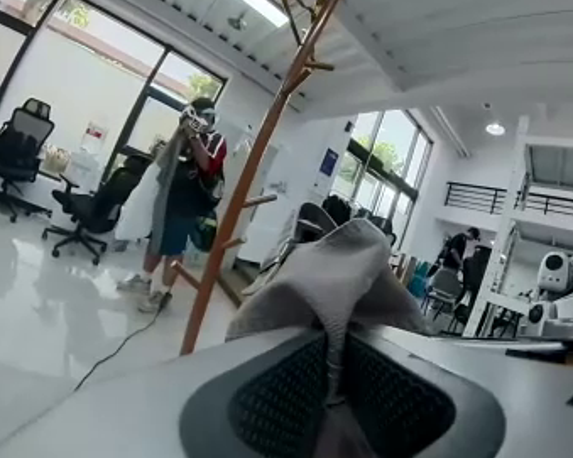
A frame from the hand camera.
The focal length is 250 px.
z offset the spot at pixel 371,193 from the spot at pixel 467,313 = 3.38m.
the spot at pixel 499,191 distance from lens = 5.68m.
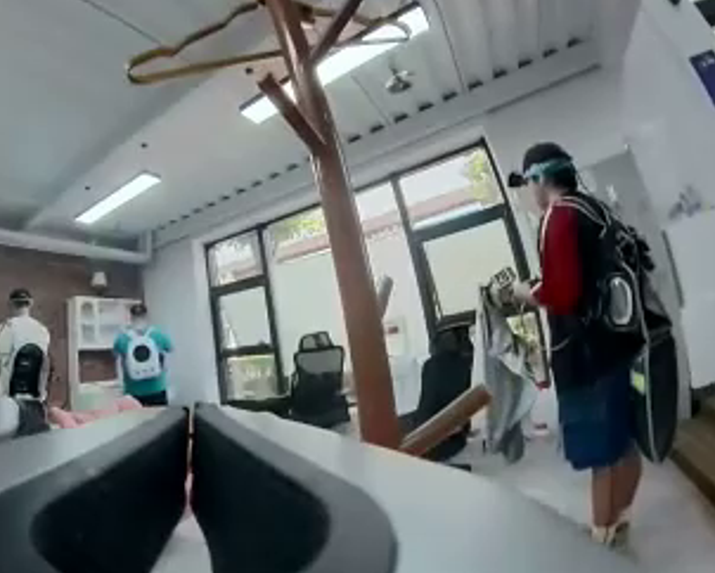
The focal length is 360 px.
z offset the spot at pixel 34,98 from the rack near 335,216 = 1.13m.
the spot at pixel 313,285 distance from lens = 4.07m.
